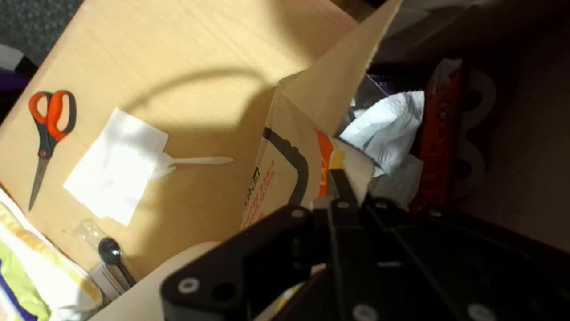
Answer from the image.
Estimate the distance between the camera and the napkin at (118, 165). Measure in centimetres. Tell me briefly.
Close to 53.8 cm.
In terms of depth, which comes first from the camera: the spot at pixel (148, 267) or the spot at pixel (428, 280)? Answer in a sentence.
The spot at pixel (428, 280) sits closer.
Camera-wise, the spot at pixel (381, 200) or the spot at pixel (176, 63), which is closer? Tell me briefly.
The spot at pixel (381, 200).
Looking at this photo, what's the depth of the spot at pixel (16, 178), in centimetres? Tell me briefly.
55.9 cm.
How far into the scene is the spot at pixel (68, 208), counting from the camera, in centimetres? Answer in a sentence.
It's about 55.2 cm away.
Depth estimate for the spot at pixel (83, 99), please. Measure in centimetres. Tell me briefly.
Roughly 53.6 cm.
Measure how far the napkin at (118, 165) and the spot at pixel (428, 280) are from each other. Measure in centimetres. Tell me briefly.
About 55.3 cm apart.
